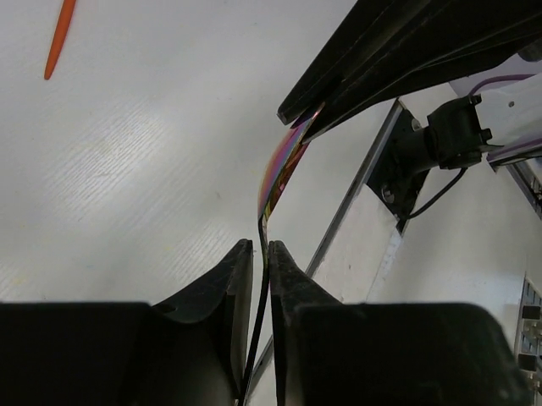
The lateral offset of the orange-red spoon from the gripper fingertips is eighteen centimetres to the left.
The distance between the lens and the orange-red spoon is twenty-nine centimetres.
